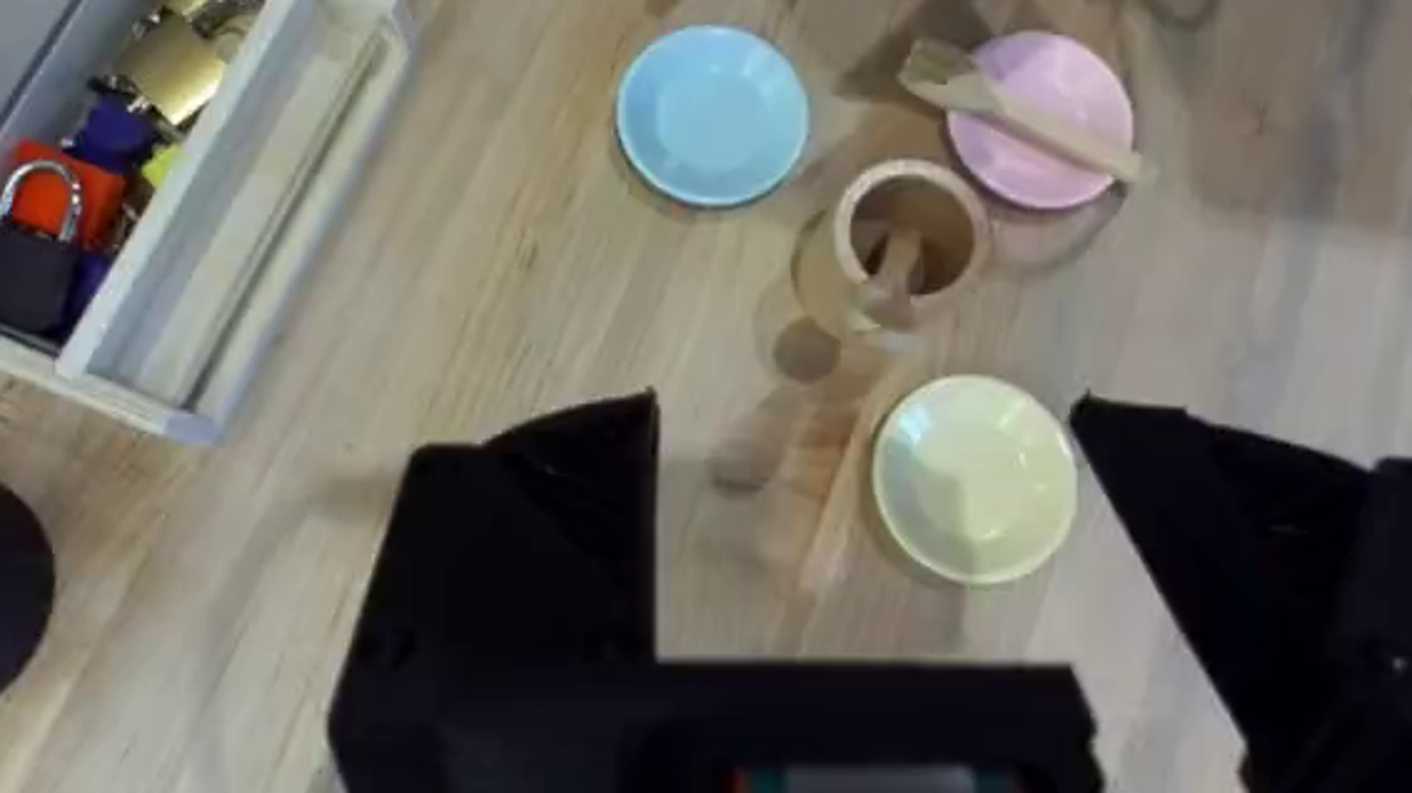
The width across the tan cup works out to 7.3 centimeters.
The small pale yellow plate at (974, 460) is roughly 8.0 centimeters across.
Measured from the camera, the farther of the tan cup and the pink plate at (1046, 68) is the pink plate.
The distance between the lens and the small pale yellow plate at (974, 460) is 35.6 centimeters.
